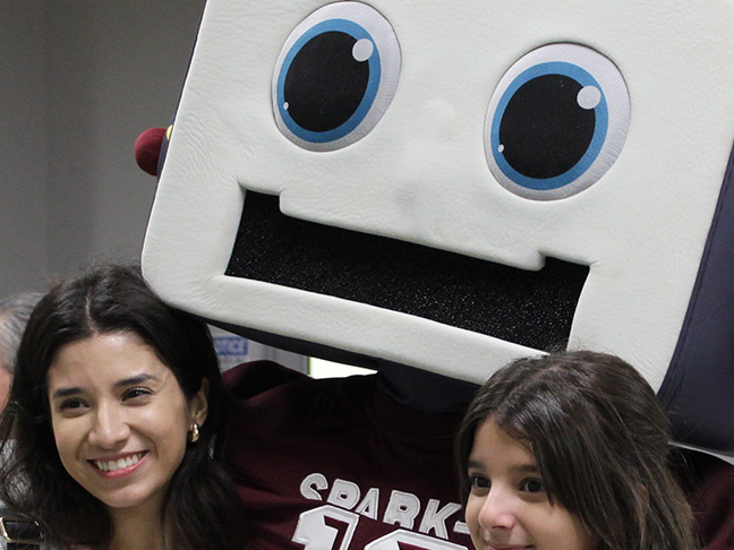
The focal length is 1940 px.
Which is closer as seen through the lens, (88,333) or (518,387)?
(518,387)

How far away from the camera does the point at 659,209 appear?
1.63m

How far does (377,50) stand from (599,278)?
289 millimetres

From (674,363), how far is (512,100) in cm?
27

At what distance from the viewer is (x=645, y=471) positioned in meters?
1.52

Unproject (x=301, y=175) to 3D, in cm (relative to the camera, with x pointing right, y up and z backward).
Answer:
(-6, 9, -175)

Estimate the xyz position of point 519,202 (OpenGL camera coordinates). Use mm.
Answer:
(131, 62, -1668)

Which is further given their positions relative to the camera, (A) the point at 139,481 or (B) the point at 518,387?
(A) the point at 139,481

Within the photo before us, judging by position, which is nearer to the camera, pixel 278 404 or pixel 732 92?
pixel 732 92

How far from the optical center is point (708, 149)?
1627 mm

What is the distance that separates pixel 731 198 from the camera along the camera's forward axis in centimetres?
164

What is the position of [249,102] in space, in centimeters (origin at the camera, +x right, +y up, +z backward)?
(-11, 16, -178)

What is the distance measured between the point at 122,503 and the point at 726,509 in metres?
0.56

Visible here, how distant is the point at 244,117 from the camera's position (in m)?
1.78

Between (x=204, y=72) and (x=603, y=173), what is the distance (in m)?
0.39

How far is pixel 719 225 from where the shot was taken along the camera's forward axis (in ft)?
5.38

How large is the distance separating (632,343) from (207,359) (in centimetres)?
48

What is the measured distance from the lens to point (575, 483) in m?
1.50

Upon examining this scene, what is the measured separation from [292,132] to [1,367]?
3.84 ft

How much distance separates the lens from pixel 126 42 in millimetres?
7041

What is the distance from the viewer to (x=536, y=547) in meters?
1.53
